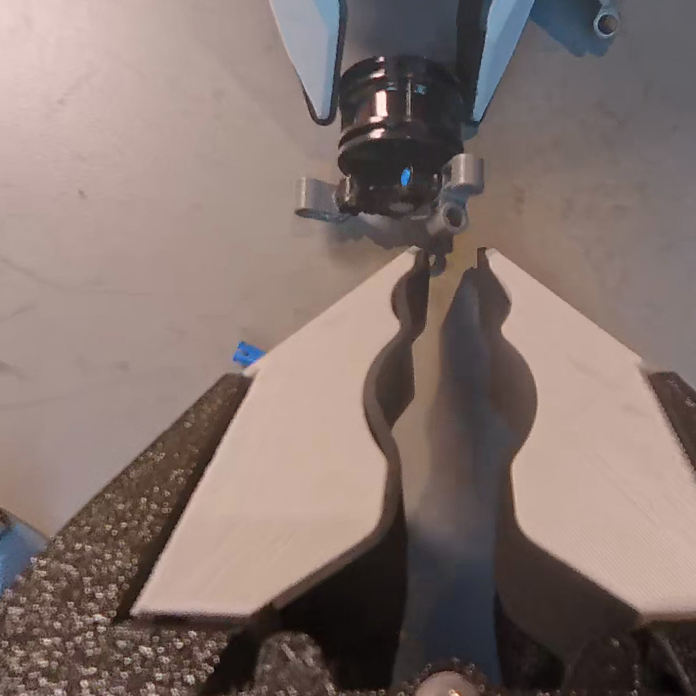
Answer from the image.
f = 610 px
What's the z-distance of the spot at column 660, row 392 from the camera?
Looks like 86 millimetres.

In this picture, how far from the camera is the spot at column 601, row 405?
Estimated at 85 millimetres.

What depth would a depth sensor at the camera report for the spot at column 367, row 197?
Close to 146 millimetres.

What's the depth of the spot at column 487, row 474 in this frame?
That's 150 millimetres.

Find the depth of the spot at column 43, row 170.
Approximately 169 millimetres.

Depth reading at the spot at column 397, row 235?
I'd estimate 160 millimetres.

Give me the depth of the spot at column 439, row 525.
Close to 149 millimetres.

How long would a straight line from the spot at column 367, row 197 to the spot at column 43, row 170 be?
Estimated: 82 millimetres.

